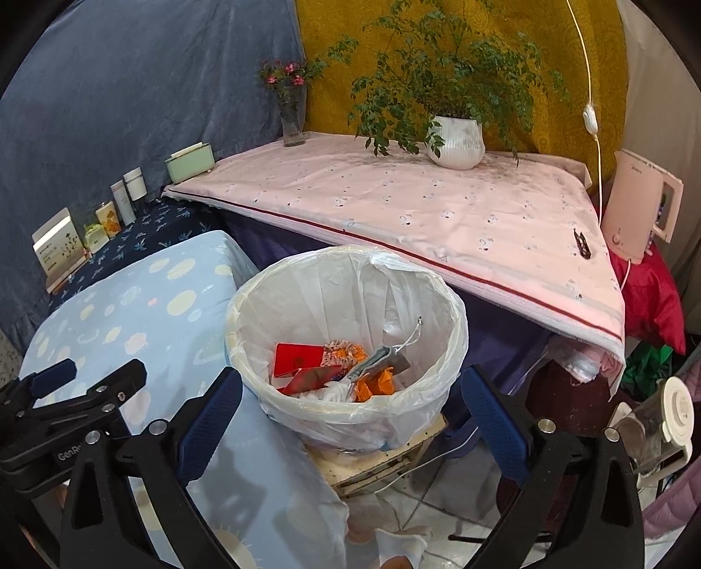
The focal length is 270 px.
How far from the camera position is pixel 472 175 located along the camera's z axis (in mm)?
502

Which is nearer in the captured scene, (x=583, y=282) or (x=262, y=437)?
(x=262, y=437)

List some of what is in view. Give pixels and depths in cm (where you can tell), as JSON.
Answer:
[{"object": "kettle", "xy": [640, 206]}, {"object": "grey drawstring pouch", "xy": [381, 357], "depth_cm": 32.1}, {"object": "white sock", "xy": [333, 392], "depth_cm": 32.1}, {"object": "red envelope", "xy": [296, 357], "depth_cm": 35.2}, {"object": "flower vase", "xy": [292, 118], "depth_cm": 98.1}, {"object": "potted plant", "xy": [456, 140], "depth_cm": 53.4}]

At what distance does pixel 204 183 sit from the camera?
26.31 inches

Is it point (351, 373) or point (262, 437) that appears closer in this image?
point (262, 437)

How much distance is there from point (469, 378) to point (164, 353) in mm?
278

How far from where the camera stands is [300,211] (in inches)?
16.42

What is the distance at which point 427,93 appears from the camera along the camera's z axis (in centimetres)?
53.3

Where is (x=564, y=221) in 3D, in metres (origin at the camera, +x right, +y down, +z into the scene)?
(0.343, -0.119, 0.329)

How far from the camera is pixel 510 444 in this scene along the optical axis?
2.42 inches

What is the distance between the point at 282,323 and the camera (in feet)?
1.196

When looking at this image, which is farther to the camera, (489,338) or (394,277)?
(489,338)

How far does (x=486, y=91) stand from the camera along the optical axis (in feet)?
1.238

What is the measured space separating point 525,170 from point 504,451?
26.03 inches

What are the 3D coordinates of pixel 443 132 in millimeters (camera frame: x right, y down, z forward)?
(214, -383, 535)

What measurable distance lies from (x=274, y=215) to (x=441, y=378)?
393 mm

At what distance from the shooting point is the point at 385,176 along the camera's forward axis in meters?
0.519

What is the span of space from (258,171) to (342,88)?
57.6cm
